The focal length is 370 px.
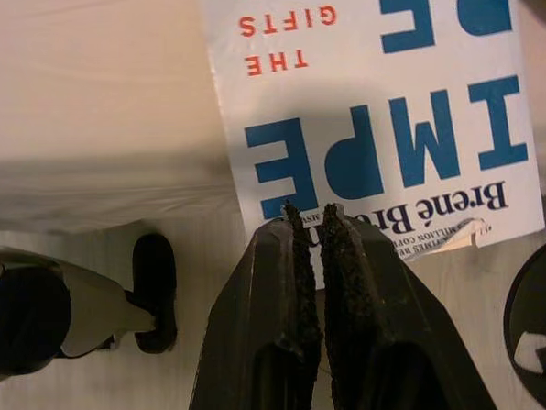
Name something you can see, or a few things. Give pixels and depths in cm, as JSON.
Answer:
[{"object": "white book", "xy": [373, 98], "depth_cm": 15.6}]

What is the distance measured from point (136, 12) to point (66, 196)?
4.33 inches

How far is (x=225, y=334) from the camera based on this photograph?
0.206 feet

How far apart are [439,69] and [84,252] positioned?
631 millimetres

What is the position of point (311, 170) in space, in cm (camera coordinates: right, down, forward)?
(1.7, -1.5, 16.0)

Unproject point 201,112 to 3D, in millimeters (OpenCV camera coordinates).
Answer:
(-32, -41, 162)

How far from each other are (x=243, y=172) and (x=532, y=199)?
138 millimetres

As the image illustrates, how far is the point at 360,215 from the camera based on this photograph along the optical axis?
0.16m

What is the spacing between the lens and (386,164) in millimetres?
163

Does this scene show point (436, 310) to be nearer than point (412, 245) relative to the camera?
Yes

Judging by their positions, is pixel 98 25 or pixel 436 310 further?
pixel 98 25

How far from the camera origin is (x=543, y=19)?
6.04 inches

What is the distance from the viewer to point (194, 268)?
0.63 metres

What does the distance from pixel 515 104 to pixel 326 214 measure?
12.0cm

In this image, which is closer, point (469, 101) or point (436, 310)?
point (436, 310)

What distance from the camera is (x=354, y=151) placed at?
0.526ft

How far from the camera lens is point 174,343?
0.63 m

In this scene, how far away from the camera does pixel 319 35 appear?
0.498 ft
